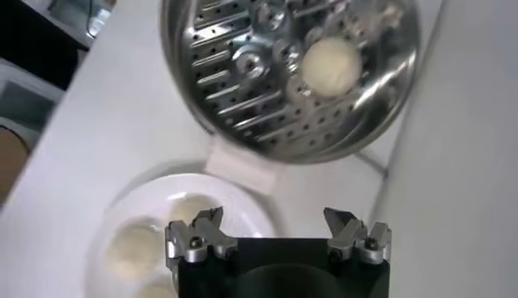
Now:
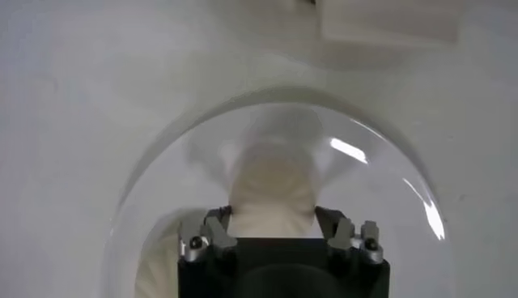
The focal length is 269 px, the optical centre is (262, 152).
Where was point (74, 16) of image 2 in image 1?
[117, 96]
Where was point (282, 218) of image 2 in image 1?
hidden
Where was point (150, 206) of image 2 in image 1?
[126, 210]
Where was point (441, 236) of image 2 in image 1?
hidden
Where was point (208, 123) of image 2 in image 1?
[170, 175]
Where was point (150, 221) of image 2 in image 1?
[124, 218]
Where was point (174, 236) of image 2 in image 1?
[134, 229]
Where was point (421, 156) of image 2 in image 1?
[286, 222]
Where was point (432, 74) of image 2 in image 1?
[306, 178]
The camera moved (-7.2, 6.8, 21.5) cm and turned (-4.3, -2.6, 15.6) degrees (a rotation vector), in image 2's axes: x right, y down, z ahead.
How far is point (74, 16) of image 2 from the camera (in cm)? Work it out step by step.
Match in image 1: (117, 96)
Lens distortion: small
Corrected for the turn = (117, 96) rotated by (4.3, 2.6, -15.6) degrees = (118, 116)
Parallax in y = 116 - 16 = 100 px
Pixels from centre = 116 - 152 = -36 px
Depth = (focal length * move down - pixels from centre * move ahead) / parallax = (269 * 6.8 - (-36) * 21.5) / 100 = (1829.2 - (-774)) / 100 = 2603.2 / 100 = 26.0 cm
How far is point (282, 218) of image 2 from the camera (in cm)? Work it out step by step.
Match in image 1: hidden, so can't triangulate
Estimated depth ≈ 23.8 cm
